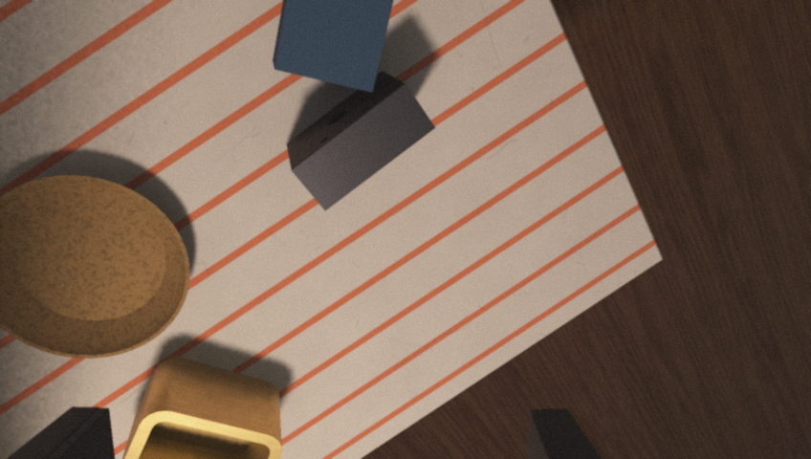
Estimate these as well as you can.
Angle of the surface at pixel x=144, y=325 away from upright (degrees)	38
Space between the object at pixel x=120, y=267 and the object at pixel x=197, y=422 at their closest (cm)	2.9
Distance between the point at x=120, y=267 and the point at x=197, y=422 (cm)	12.0
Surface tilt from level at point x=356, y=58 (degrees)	0
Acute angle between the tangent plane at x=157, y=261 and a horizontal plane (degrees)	0
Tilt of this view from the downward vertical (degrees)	25
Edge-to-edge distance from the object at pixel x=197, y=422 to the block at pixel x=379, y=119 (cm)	16.9
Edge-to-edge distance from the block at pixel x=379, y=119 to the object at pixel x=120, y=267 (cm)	8.9
